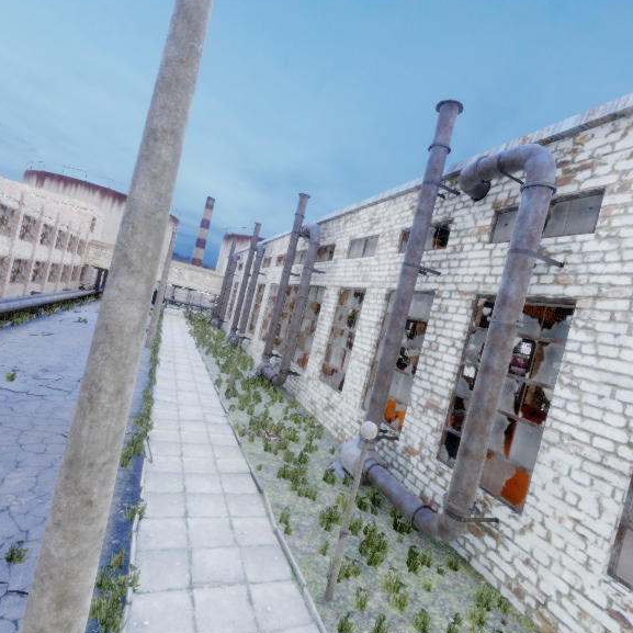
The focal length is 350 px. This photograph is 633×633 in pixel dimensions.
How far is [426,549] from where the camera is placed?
356 inches

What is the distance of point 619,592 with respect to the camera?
628 cm

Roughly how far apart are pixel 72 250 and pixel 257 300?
25.0m

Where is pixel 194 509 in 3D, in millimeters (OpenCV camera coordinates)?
(-2927, 4637, 8300)

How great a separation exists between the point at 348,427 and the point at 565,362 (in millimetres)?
9137

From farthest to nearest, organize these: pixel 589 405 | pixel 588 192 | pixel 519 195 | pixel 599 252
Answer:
pixel 519 195
pixel 588 192
pixel 599 252
pixel 589 405

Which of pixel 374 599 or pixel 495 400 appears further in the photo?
pixel 495 400

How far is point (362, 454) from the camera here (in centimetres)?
660

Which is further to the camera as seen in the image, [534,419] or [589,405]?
[534,419]

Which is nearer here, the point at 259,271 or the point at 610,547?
the point at 610,547

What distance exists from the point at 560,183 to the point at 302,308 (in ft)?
45.4

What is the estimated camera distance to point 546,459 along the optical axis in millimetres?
7808

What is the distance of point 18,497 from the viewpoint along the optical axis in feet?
23.7

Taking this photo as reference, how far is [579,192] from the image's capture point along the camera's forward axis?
8.48 meters

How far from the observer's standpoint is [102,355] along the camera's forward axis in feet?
9.19

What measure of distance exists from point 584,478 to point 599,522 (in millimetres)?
761

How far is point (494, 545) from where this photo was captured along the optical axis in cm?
842

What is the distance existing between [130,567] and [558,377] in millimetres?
9407

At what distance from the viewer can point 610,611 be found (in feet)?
20.7

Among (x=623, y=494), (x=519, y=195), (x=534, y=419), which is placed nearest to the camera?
(x=623, y=494)

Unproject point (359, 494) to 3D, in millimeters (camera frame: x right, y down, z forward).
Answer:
(1344, 5632, 11080)

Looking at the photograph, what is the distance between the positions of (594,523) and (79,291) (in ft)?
166

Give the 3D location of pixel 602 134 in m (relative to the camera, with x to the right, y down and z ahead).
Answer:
(6.57, -4.18, 8.27)
